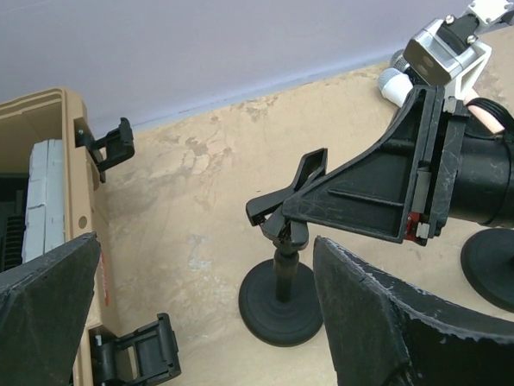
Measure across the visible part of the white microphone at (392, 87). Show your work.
True size: about 4.8 cm
Opposite edges: (386, 98), (402, 73)
Size in pixels = sqrt((402 - 386)^2 + (98 - 73)^2) = 30 px
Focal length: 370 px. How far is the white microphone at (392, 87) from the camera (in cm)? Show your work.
Depth = focal length * true size / size in pixels = 370 * 4.8 / 30 = 59.2 cm
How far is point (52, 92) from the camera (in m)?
0.47
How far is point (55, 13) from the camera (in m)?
0.51
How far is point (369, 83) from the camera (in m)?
0.68
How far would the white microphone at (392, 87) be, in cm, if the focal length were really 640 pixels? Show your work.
Depth = focal length * true size / size in pixels = 640 * 4.8 / 30 = 102.4 cm
